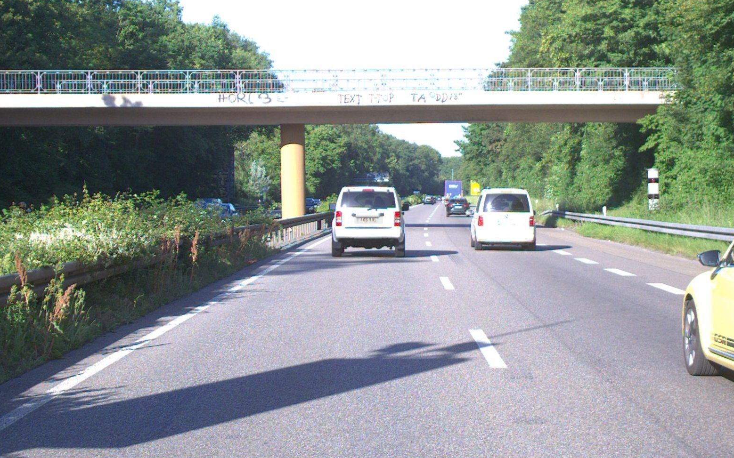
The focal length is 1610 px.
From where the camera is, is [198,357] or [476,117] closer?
[198,357]

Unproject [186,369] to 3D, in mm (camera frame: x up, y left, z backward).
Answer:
(-1206, 1559, -13934)

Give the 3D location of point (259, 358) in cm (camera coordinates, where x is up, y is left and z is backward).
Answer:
(-119, 99, -1489)

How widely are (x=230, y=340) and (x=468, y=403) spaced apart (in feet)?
17.7

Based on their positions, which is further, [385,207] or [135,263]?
[385,207]

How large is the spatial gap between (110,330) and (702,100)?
4560 centimetres

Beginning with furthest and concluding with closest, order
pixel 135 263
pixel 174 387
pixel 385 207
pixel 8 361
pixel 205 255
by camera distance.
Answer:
pixel 385 207, pixel 205 255, pixel 135 263, pixel 8 361, pixel 174 387

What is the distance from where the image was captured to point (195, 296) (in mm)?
23420

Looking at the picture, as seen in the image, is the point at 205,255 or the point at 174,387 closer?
the point at 174,387

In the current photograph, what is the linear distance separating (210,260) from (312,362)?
11.6m

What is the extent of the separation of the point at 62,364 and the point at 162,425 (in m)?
4.10

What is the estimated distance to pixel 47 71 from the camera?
256 feet

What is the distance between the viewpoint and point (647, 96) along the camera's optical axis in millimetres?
69451

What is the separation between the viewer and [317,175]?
2868 inches

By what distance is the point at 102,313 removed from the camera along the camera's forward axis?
17.8 meters

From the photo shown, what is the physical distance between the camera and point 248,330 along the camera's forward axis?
18.1 meters

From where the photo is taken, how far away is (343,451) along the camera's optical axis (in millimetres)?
9518

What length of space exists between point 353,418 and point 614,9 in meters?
69.9

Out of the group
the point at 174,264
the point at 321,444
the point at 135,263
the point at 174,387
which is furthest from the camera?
the point at 174,264

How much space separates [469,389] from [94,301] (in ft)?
16.8

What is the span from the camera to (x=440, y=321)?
62.9ft

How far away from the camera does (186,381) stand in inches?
514

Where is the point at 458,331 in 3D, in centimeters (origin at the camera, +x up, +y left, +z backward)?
(-113, -101, -1780)
